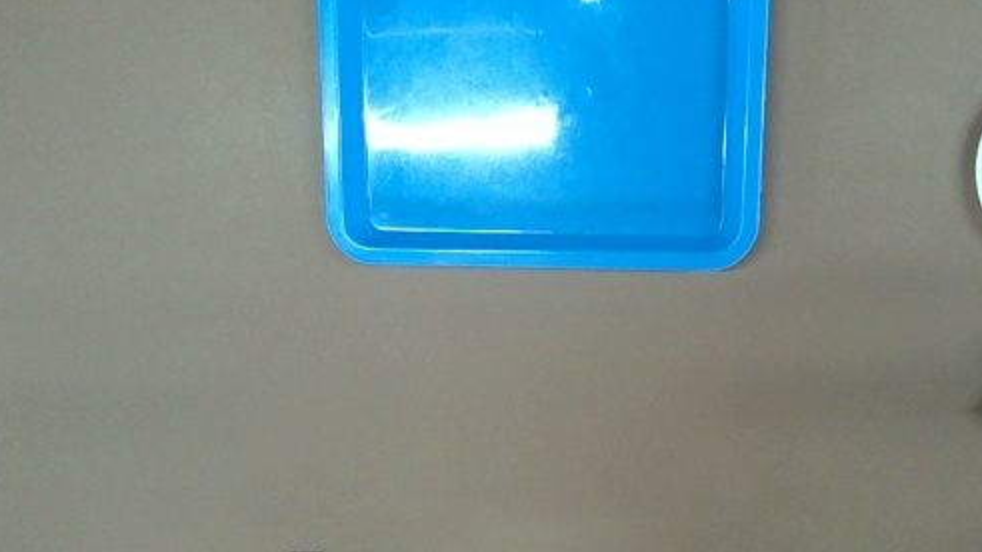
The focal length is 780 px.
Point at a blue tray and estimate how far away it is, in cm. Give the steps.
Pixel: (547, 69)
Edge pixels: (322, 86), (762, 86)
Span in pixels = 762 - 322 = 440 px
Real span ≈ 32.9 cm
Distance from the camera = focal length · real span / span in pixels = 780 · 32.9 / 440 = 58.3 cm
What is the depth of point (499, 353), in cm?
63.7
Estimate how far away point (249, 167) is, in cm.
62.2
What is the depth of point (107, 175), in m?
0.628
